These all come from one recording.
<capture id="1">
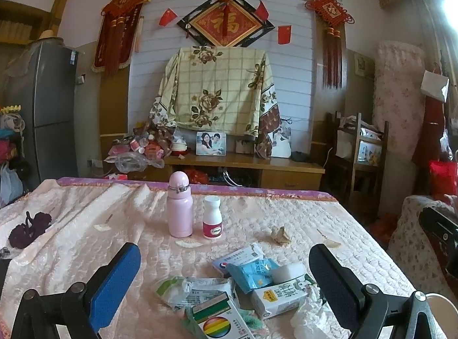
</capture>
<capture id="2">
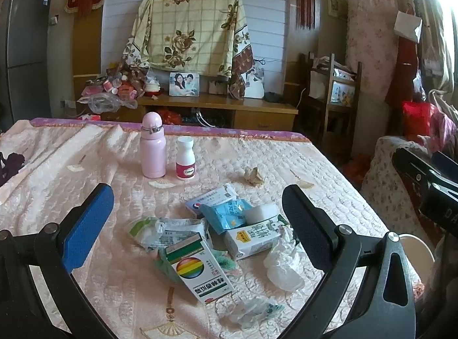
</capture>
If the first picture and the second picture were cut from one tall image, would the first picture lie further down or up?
up
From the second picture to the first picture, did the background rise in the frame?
no
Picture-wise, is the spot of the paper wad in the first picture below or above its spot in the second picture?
below
